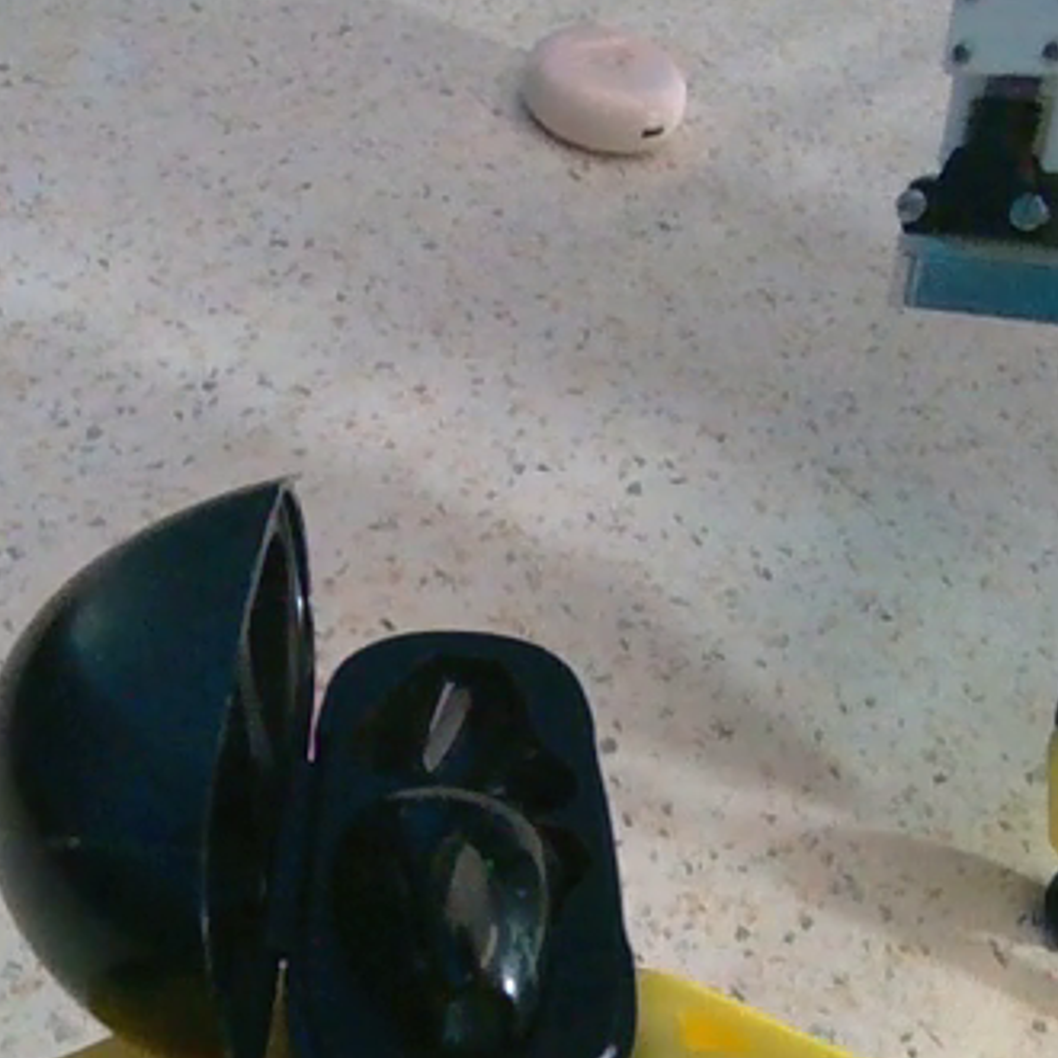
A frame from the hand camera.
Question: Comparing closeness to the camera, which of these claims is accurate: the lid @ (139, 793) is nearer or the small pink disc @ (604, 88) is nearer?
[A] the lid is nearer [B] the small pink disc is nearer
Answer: [A] the lid is nearer

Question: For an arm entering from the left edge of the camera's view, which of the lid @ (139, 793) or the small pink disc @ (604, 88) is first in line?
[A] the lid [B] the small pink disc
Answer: [A] the lid

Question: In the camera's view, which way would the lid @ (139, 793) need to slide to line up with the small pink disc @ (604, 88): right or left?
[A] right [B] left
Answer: [A] right

